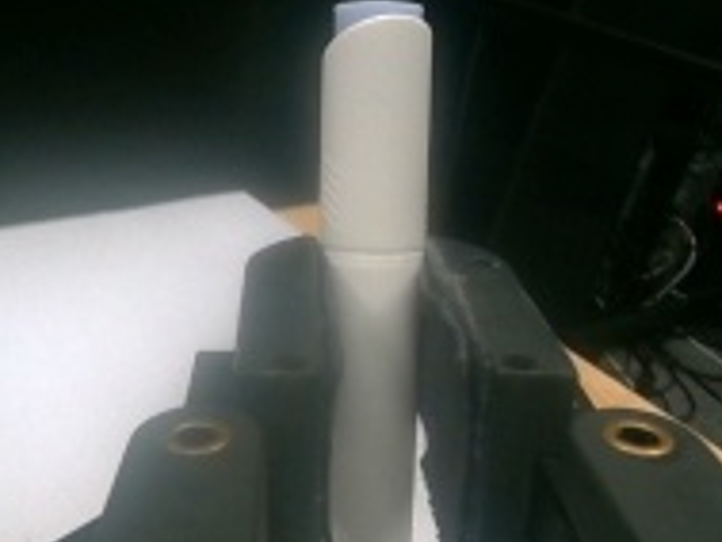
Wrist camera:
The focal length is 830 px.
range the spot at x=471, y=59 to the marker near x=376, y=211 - 1351 millimetres.
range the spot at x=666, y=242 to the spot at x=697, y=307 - 163 millimetres.
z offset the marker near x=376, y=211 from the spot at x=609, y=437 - 29 millimetres.
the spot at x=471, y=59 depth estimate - 1396 millimetres.
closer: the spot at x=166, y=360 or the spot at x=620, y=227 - The spot at x=166, y=360.
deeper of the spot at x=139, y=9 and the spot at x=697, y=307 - The spot at x=697, y=307.
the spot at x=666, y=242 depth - 1919 millimetres.
